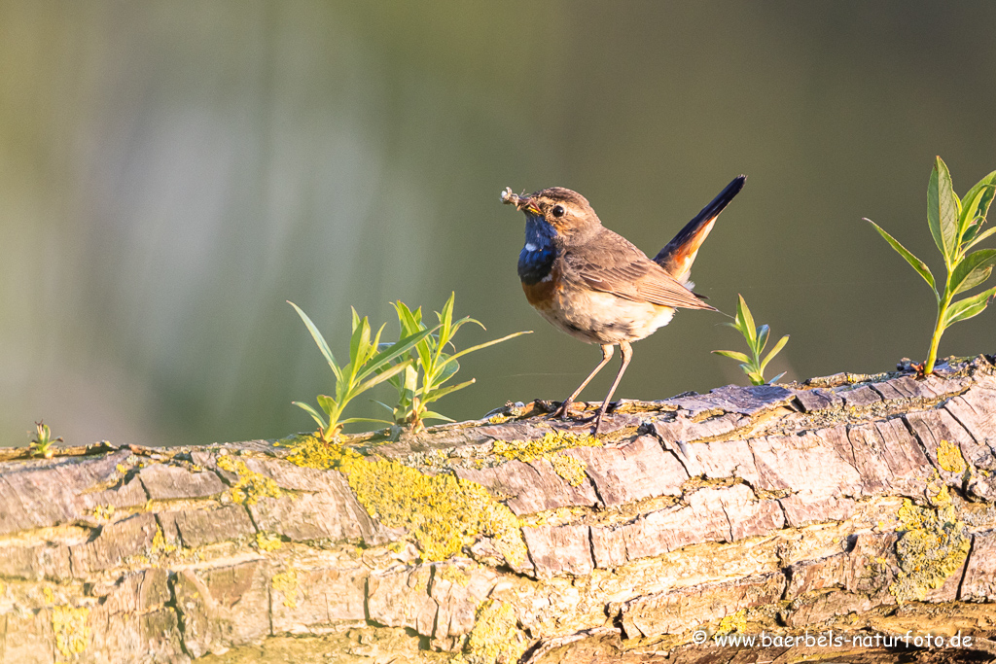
> Tell me the distance between the camera and the bluethroat bird. Give it in centimeters.
Looks like 58.7 cm.
> Which is nearer to us in this shot, the spot at pixel (616, 451) or the spot at pixel (548, 212)?
The spot at pixel (616, 451).
> Can you measure the green leaf at (947, 212) to the spot at pixel (616, 451) in centimeters?
Roughly 17.0 cm in a straight line.
> How far away from the viewer does the spot at pixel (596, 471) sit in centimeters?
40.7 cm, roughly.
> depth from camera for the green leaf at (947, 212)
Give it in centimeters.
That's 45.5 cm.
> i need the depth for the leafy sprout at (430, 365)
Give it in centimeters.
Looks like 43.1 cm.
> distance from camera to the spot at pixel (427, 509) in centimeters?
Somewhere near 38.4 cm.
> What distance separates the leafy sprout at (430, 365) from the bluethroat bird at (605, 275) in centimeters?
Somewhere around 18.1 cm.
